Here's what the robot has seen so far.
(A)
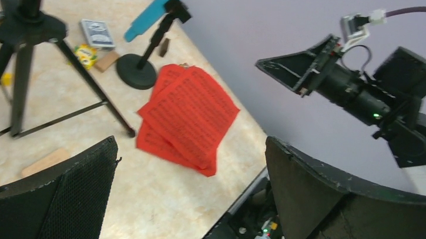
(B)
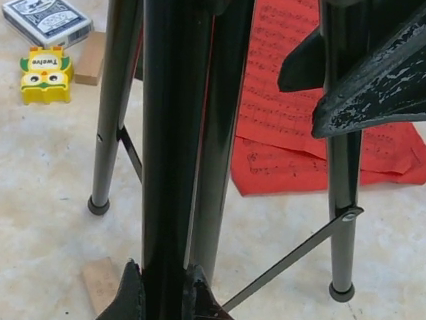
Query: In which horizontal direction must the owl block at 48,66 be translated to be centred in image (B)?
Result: right
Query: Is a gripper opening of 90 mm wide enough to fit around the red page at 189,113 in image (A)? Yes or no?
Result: no
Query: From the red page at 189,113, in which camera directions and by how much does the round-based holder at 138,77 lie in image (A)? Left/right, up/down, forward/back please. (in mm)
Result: 129 mm left, 90 mm up, 49 mm back
